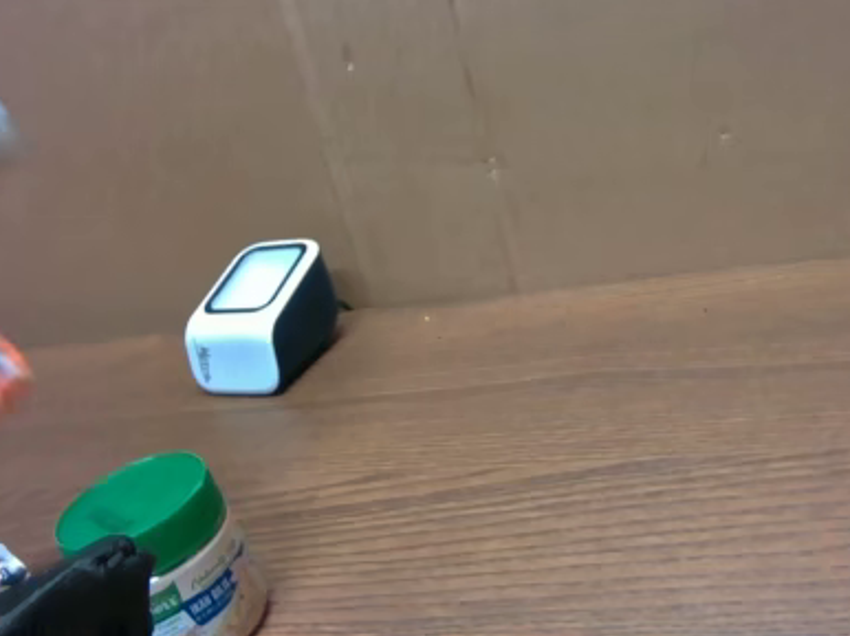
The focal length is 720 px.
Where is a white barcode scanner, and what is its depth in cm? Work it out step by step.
Location: (258, 335)
Edge pixels: (199, 384), (322, 261)
Size in the image = sqrt((322 - 199)^2 + (384 - 261)^2) = 174 px
True size: about 14.1 cm
Distance from the camera = focal length * true size / size in the image = 720 * 14.1 / 174 = 58.3 cm
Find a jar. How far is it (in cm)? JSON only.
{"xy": [157, 502], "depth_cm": 31.3}
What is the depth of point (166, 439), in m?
0.541
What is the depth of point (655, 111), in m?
0.570
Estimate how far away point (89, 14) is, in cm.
62.5
